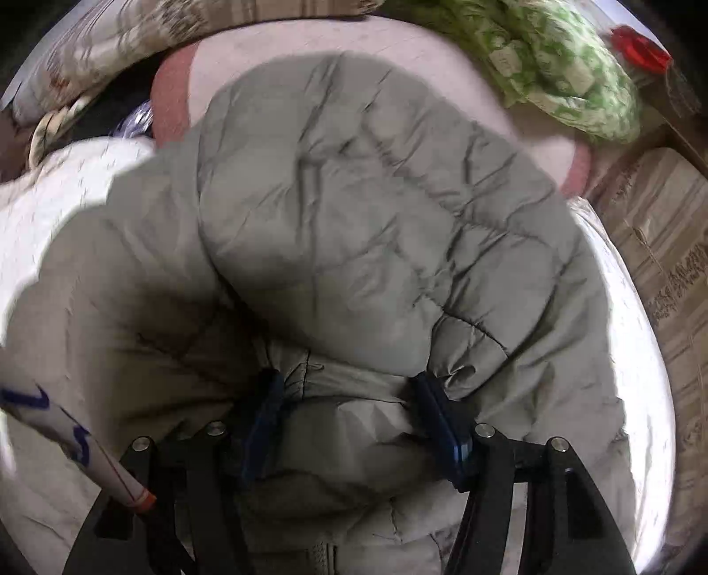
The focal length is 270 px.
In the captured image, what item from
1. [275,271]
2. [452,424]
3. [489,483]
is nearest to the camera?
[489,483]

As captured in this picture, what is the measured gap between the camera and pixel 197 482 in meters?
0.048

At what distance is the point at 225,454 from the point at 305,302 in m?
0.060

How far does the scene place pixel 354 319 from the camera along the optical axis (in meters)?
0.099

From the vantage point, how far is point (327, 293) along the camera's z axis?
0.325 feet

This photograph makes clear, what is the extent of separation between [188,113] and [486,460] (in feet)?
1.469

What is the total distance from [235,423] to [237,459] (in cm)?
1.4

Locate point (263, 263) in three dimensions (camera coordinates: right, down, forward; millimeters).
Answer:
(-32, -16, 98)

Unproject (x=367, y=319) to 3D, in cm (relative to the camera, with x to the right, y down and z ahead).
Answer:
(0.6, 0.5, 9.9)

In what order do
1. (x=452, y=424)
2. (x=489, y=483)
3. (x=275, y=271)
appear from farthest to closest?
(x=275, y=271)
(x=452, y=424)
(x=489, y=483)

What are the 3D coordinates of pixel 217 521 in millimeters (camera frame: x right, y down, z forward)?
(-28, 45, 38)

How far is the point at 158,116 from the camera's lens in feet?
0.845

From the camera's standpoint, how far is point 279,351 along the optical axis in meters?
0.105

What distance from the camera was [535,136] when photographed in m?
0.291

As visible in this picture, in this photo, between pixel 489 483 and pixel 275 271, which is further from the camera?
pixel 275 271

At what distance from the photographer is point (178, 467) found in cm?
5.4

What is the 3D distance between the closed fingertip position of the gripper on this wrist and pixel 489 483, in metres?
0.086

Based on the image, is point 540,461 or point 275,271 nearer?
point 540,461

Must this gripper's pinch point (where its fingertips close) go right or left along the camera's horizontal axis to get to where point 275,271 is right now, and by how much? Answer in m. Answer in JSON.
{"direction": "left", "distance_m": 0.029}

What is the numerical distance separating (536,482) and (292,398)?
0.092 m

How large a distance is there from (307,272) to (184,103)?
1.211 ft

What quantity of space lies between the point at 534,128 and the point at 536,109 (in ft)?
0.113

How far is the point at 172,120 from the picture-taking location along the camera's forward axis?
26.0 centimetres

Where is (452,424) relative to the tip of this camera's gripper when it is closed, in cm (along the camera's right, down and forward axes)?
(3.1, 0.1, -5.4)

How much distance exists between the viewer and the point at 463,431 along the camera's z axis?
72 mm
